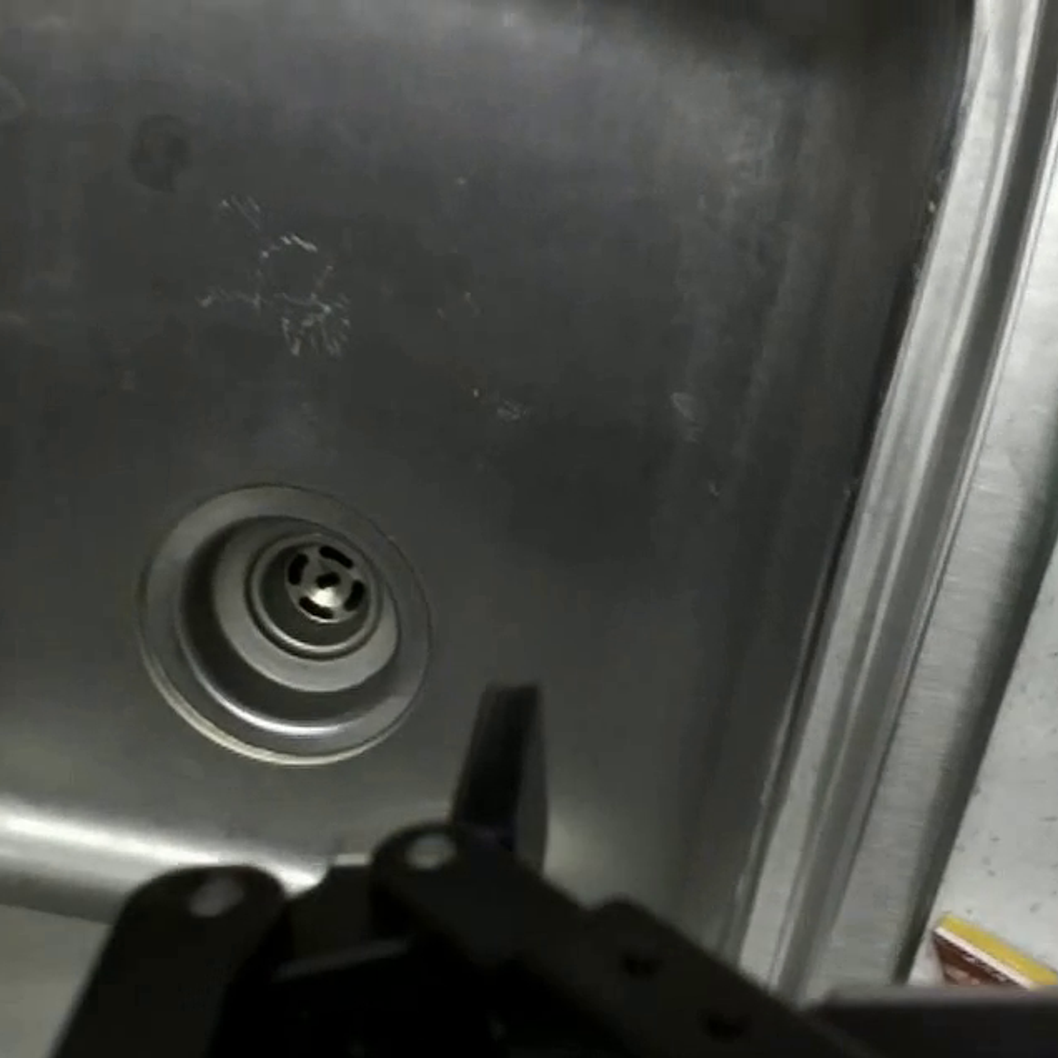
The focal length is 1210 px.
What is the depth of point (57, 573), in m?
0.47
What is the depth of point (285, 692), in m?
0.51
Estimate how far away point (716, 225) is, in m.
0.41
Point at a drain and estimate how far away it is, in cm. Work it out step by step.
Pixel: (286, 621)
Edge pixels: (142, 624), (426, 624)
Size in pixels = 426 − 142 = 284 px
Real size ≈ 11.5 cm
Depth = focal length × real size / size in pixels = 1210 × 11.5 / 284 = 49.0 cm
